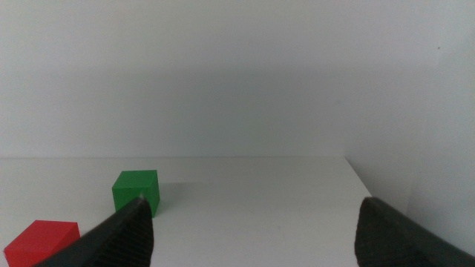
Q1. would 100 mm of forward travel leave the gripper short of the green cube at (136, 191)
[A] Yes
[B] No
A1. [A]

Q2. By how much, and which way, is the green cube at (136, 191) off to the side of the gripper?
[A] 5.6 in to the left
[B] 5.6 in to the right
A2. [A]

